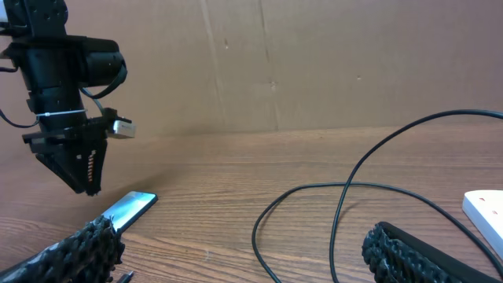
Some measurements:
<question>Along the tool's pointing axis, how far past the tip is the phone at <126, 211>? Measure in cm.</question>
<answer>27.4</answer>
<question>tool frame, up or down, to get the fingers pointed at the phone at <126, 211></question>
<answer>down</answer>
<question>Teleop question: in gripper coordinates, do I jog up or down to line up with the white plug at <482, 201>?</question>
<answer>down</answer>
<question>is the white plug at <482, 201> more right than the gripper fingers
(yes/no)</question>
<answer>Yes</answer>
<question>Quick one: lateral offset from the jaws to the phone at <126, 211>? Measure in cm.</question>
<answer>21.3 left</answer>
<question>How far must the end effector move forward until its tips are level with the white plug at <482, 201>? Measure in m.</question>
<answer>0.165</answer>
